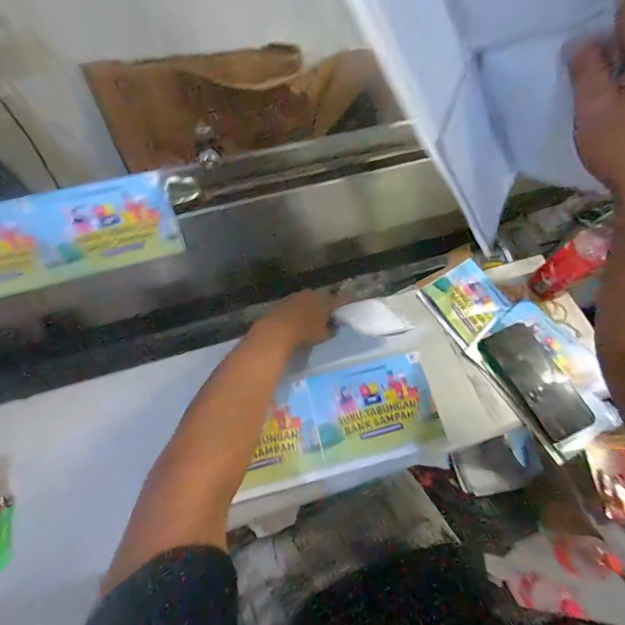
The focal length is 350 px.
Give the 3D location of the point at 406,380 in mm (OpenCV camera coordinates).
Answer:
(121, 88, 450)

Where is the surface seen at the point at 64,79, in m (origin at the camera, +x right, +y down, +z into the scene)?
(-0.568, -0.534, 0.802)

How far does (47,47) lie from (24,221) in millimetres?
594

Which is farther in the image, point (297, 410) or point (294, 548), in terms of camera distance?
point (294, 548)

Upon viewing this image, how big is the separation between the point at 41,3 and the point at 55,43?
67mm

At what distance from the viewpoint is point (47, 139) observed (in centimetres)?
82.9

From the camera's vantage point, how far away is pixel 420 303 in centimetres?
57.2

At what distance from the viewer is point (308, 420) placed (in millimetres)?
432

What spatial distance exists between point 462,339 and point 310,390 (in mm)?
261

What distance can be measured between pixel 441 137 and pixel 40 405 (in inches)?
24.01

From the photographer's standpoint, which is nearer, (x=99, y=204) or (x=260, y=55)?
(x=99, y=204)

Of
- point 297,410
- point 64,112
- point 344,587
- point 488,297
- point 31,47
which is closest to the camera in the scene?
point 297,410

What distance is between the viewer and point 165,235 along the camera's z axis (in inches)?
18.80

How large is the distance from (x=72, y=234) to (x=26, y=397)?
244 mm

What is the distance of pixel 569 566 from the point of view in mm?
790

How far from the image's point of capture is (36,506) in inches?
18.36

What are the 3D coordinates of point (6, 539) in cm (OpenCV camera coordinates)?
(-37.7, 28.0, 43.1)

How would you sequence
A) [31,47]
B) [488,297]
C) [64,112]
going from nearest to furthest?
1. [488,297]
2. [31,47]
3. [64,112]

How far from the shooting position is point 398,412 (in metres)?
0.44

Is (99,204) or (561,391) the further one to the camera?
(561,391)

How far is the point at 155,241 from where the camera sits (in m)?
0.48

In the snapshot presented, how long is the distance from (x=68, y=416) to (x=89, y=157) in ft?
2.37

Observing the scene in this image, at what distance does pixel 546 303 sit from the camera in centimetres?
56.5
